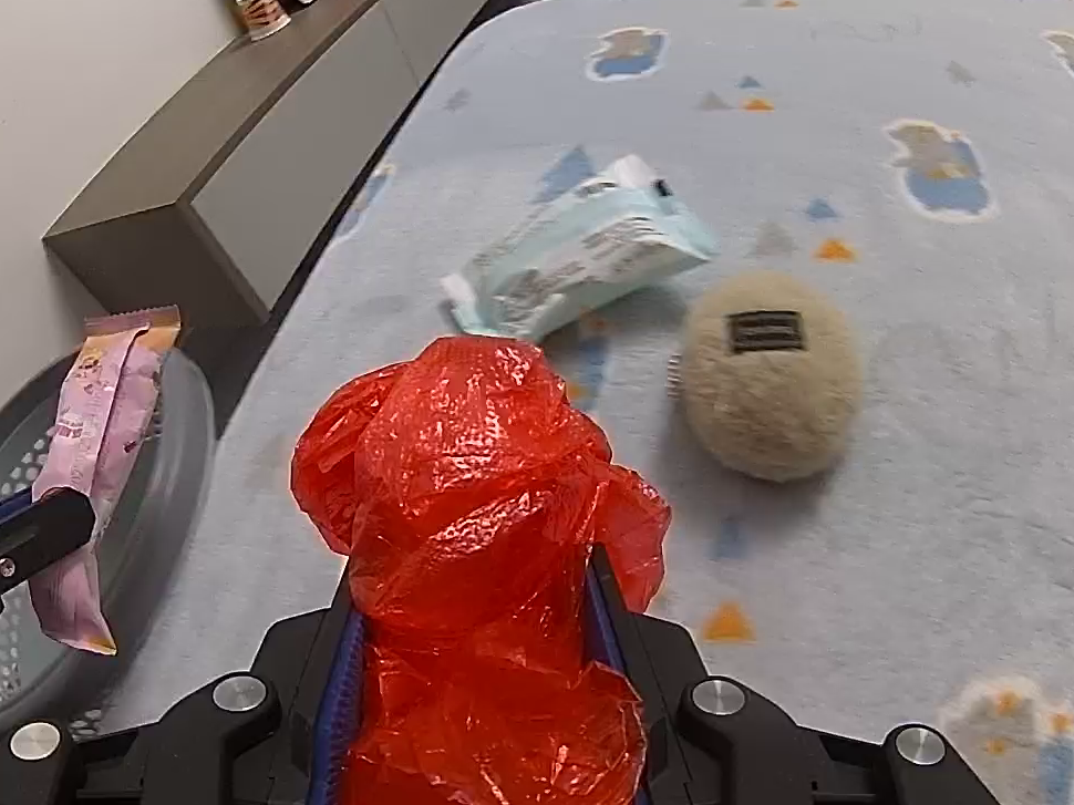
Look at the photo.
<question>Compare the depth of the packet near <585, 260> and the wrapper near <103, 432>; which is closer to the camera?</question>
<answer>The wrapper</answer>
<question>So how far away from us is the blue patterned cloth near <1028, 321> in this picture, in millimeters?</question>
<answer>Approx. 210 millimeters</answer>
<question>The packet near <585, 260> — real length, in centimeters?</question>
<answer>Approx. 11.4 centimeters</answer>
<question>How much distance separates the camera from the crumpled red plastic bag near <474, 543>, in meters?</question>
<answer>Approx. 0.098 meters</answer>
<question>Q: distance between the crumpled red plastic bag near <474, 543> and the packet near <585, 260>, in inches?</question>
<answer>Approx. 7.4 inches</answer>
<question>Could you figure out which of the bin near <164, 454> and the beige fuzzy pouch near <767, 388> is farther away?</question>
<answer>The bin</answer>
